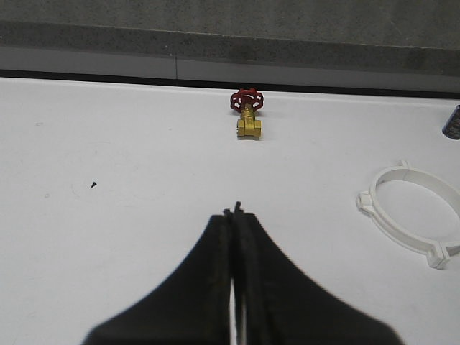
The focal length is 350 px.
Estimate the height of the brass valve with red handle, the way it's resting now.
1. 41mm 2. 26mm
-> 1
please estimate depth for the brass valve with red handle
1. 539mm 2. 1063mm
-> 1
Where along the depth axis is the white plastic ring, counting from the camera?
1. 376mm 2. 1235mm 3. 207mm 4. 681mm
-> 1
